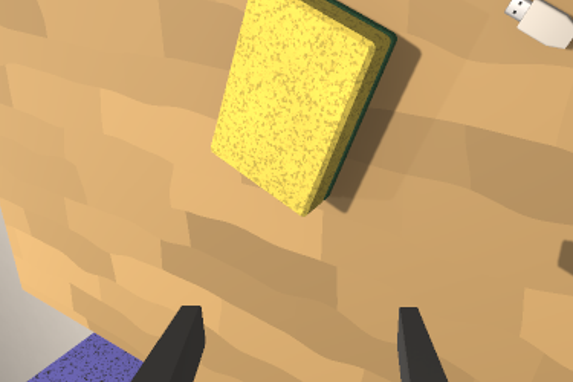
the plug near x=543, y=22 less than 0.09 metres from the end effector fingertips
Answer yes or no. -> No
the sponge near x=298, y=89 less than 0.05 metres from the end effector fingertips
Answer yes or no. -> No
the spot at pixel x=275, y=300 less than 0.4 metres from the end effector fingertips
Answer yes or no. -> Yes
